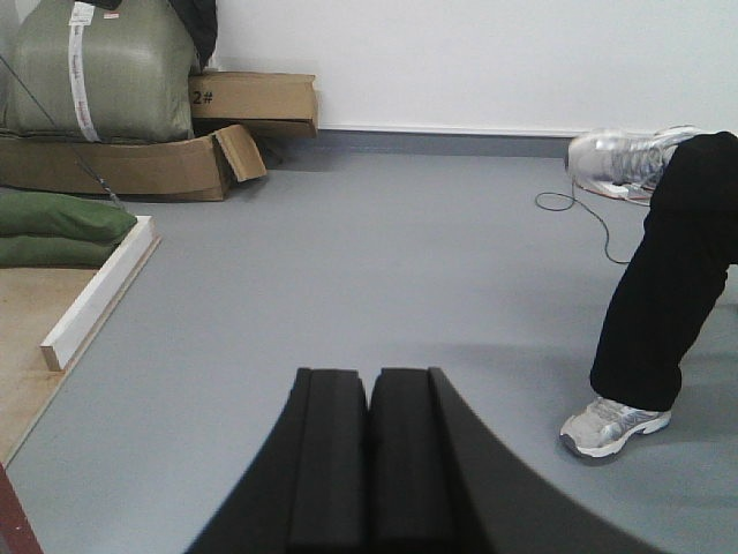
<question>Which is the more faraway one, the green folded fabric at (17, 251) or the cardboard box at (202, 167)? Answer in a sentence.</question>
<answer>My answer is the cardboard box.</answer>
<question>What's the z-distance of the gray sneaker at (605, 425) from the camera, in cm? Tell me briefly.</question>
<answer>Looks like 118.6 centimetres.</answer>
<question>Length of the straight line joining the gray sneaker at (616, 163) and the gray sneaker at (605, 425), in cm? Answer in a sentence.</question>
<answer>I get 53.3 centimetres.</answer>
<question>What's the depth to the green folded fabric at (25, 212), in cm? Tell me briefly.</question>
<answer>Roughly 169.1 centimetres.</answer>
